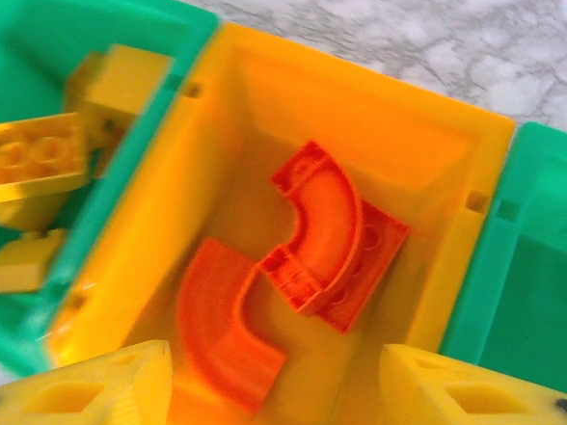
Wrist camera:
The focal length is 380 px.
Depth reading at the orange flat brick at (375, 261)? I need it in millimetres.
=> around 190 mm
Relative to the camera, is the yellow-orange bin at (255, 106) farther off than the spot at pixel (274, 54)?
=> yes
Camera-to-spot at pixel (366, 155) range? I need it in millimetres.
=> around 188 mm
